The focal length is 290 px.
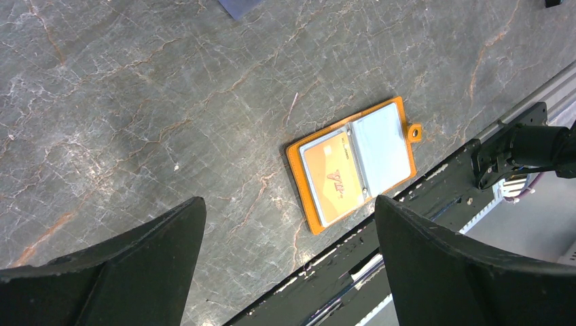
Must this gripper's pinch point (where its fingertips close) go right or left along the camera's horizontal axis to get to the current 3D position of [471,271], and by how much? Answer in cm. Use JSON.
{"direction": "right", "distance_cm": 4.4}

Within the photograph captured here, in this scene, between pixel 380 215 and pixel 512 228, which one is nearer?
pixel 380 215

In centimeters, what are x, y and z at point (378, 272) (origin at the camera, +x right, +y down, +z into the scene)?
(10.9, 13.9, 37.5)

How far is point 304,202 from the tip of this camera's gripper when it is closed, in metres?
0.154

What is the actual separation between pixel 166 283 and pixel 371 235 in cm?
30.2

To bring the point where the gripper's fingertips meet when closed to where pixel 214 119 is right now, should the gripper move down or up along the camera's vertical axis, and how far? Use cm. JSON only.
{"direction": "up", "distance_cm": 5.7}

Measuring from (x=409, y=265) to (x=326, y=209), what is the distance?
0.208 meters

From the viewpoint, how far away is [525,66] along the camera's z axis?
467 millimetres

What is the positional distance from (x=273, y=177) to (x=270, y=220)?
4.4 cm

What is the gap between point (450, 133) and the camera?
0.404m

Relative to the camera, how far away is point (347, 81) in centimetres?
31.3

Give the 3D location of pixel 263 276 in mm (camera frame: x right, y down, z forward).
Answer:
(-30, 116, 303)

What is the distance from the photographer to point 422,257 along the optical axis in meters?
0.094

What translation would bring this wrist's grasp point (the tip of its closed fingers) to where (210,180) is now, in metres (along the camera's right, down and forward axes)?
(-0.072, -0.003, 0.113)

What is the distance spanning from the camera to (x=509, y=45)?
0.437 metres

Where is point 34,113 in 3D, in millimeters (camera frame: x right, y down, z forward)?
(-177, -35, 200)

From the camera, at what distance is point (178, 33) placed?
0.232 m

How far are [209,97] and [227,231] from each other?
0.123 meters

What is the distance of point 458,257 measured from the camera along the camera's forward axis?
0.245 feet

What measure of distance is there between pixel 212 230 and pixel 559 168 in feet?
1.525

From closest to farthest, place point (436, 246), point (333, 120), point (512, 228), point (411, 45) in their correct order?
point (436, 246), point (333, 120), point (411, 45), point (512, 228)

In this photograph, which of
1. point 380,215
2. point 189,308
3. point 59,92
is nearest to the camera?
point 380,215

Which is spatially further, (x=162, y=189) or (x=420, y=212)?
(x=420, y=212)

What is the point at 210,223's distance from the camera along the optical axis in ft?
0.880

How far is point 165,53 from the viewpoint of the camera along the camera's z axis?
0.756 ft

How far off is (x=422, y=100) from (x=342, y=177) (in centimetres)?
15.7

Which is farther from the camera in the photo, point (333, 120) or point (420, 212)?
point (420, 212)
